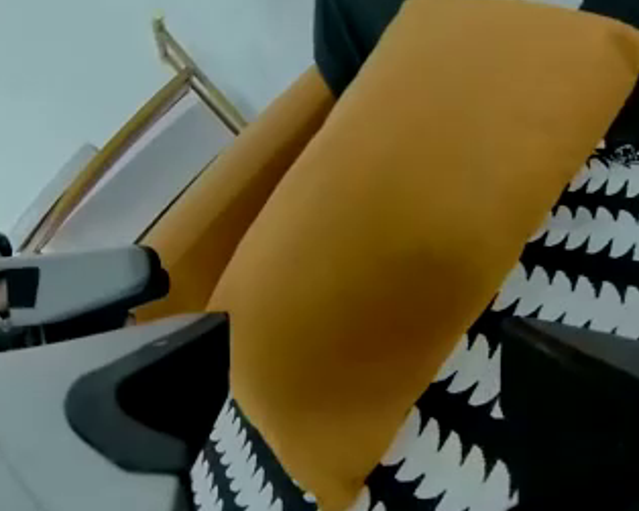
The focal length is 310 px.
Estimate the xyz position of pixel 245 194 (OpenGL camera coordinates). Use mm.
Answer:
(-83, 65, -336)

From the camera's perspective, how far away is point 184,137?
0.876 m

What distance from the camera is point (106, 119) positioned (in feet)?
2.489

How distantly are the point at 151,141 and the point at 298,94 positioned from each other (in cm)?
71.2

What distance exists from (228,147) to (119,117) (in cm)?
67.9

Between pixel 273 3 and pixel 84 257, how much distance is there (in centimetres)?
59.5

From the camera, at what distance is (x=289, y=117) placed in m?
0.337

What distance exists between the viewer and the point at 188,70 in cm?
56.8

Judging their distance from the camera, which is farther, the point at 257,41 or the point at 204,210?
the point at 257,41

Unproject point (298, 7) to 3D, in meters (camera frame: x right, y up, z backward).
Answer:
(-0.053, 0.445, -0.443)

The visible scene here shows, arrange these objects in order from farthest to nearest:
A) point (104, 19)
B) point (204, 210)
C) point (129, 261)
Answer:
1. point (104, 19)
2. point (204, 210)
3. point (129, 261)

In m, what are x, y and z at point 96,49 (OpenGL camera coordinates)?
(-0.671, 0.533, -0.664)

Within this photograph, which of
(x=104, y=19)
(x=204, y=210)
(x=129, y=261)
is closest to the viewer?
(x=129, y=261)

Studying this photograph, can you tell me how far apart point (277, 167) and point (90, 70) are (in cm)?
81.4

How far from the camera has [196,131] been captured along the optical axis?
2.894 feet

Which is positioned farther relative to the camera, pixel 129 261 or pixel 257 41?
pixel 257 41

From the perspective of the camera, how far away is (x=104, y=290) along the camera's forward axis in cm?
14.9

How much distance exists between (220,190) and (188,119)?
27.01 inches

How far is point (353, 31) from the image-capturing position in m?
0.290

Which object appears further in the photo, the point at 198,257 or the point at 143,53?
the point at 143,53

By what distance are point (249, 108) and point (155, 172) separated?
0.350 meters

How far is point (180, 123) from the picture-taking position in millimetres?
854

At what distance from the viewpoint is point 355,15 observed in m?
0.275
